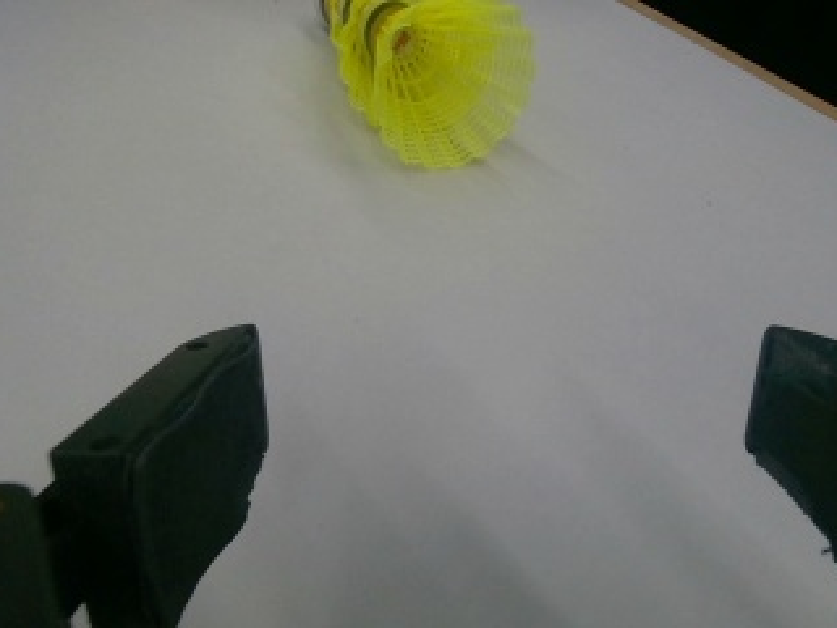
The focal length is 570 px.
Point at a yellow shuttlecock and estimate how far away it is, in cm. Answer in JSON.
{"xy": [435, 61], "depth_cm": 23.5}
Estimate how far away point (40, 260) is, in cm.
15.5
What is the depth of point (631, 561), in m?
0.13
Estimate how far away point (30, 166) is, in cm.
17.9
